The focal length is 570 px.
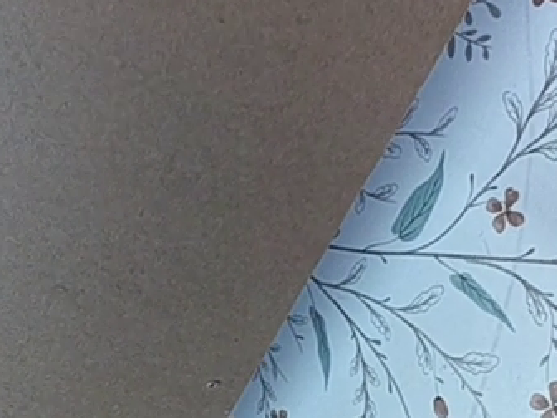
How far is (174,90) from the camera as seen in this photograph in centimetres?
15.6

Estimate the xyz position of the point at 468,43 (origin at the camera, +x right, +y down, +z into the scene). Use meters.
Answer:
(0.067, -0.061, 0.190)

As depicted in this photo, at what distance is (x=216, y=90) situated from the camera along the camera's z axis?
0.158 meters

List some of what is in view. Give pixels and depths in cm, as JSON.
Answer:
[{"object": "board", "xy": [87, 133], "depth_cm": 15.7}]

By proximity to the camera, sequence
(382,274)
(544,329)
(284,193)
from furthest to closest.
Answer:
(382,274) → (284,193) → (544,329)

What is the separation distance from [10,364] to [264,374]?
117 millimetres

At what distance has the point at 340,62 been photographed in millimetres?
159

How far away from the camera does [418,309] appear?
0.621 feet

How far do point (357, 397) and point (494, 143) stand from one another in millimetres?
107

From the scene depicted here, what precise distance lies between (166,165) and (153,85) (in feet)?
0.080

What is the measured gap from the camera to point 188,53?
0.152 metres

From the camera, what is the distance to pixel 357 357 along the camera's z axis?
0.686 feet

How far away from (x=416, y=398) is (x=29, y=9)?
0.565 feet

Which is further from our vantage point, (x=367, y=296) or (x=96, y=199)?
(x=367, y=296)

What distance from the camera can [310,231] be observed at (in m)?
0.184

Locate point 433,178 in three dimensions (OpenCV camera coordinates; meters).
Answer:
(0.054, -0.011, 0.194)

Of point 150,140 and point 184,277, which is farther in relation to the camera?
point 184,277

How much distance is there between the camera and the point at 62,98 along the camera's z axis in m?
0.151
